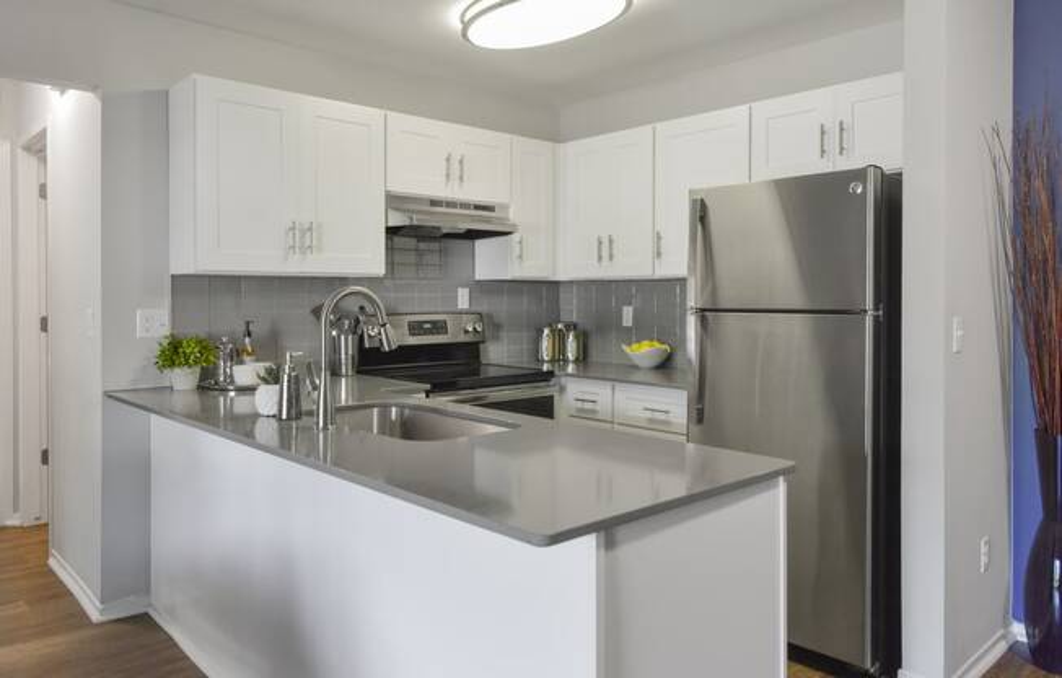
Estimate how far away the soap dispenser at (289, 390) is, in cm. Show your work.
Edge pixels: (290, 351), (289, 421)
Real size ~ 20.2 cm
Size in pixels = sqrt((290 - 289)**2 + (421 - 351)**2) = 70 px
Focal length ~ 760 px
Distance from the camera = focal length * real size / size in pixels = 760 * 20.2 / 70 = 219.3 cm
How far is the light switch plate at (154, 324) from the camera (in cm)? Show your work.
Edge pixels: (135, 323), (168, 323)
Real size ~ 13.5 cm
Size in pixels = 168 - 135 = 33 px
Distance from the camera = focal length * real size / size in pixels = 760 * 13.5 / 33 = 310.9 cm
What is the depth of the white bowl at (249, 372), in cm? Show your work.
Edge pixels: (234, 365), (270, 365)
Real size ~ 14.3 cm
Size in pixels = 270 - 234 = 36 px
Distance from the camera = focal length * real size / size in pixels = 760 * 14.3 / 36 = 301.9 cm
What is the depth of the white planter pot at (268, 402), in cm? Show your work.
Edge pixels: (266, 383), (266, 416)
Real size ~ 10.0 cm
Size in pixels = 416 - 383 = 33 px
Distance from the camera = focal length * real size / size in pixels = 760 * 10.0 / 33 = 230.3 cm
